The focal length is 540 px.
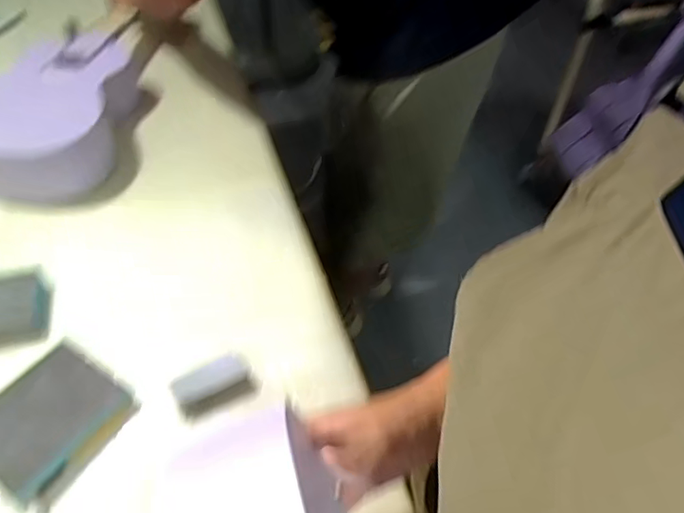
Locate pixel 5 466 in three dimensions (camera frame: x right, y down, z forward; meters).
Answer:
(-0.271, 0.169, 0.430)

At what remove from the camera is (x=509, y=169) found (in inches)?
64.51

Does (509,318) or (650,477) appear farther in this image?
(509,318)

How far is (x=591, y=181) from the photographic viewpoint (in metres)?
0.21

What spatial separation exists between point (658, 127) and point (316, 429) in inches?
10.39

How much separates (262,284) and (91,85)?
399mm

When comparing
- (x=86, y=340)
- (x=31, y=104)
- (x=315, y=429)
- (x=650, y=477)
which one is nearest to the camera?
(x=650, y=477)

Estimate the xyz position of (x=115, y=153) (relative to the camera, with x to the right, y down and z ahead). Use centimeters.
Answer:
(-28.3, -12.8, 66.8)

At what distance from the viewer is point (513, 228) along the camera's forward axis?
1.70 m

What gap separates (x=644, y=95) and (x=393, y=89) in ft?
3.04

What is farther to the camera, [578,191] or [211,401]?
[211,401]

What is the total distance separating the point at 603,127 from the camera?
1390 millimetres

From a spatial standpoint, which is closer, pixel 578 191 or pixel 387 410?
pixel 578 191

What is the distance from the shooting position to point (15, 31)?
0.84m

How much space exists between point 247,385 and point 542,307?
1.119 feet

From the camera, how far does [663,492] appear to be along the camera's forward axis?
147mm

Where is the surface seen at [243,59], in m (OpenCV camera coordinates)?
(-0.307, -0.618, 1.679)

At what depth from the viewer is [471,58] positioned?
2.586 ft

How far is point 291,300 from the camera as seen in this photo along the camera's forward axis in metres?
0.57

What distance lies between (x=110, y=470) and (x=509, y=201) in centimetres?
143.7

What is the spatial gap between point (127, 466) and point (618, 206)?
0.43m

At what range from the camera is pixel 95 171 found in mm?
668

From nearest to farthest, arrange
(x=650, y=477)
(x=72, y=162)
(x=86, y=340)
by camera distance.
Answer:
(x=650, y=477) → (x=86, y=340) → (x=72, y=162)
